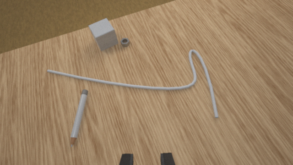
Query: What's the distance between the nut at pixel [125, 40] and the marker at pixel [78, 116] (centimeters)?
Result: 20.6 cm
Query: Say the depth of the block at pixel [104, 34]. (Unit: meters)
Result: 0.381 m
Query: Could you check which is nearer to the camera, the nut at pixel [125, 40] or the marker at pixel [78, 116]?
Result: The marker
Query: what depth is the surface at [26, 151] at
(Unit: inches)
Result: 12.2 in
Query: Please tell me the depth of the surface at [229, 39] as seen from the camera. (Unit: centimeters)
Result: 40.8 cm
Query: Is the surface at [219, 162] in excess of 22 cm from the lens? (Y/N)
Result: Y
